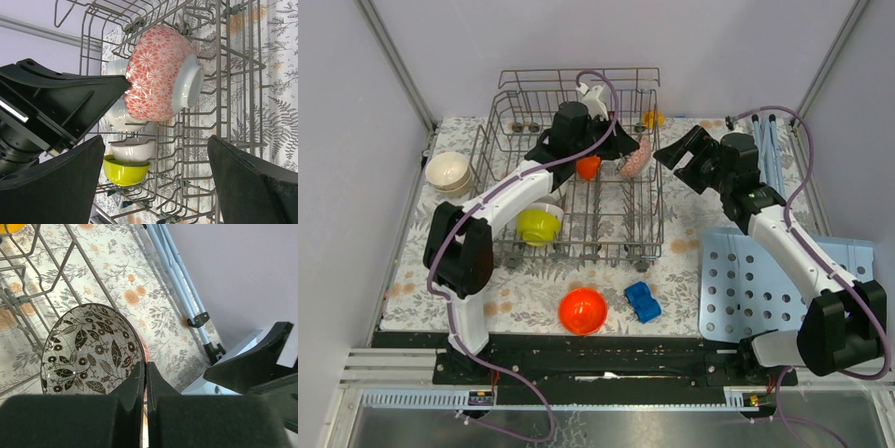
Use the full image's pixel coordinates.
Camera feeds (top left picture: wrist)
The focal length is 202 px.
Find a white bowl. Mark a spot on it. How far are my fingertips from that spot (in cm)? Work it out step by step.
Where the fingertips would meet: at (155, 139), depth ≈ 14.9 cm
White bowl: at (131, 152), depth ≈ 42.9 cm
Ahead = object depth - fingertip depth = 42.9 - 14.9 = 28.0 cm
Right of the fingertips ≈ -5.1 cm
Down from the fingertips ≈ 6.1 cm
Straight-line distance = sqrt(ahead^2 + right^2 + down^2) = sqrt(28.0^2 + (-5.1)^2 + 6.1^2) = 29.1 cm
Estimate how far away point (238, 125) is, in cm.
35.6
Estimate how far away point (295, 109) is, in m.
0.289
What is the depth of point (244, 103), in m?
0.345
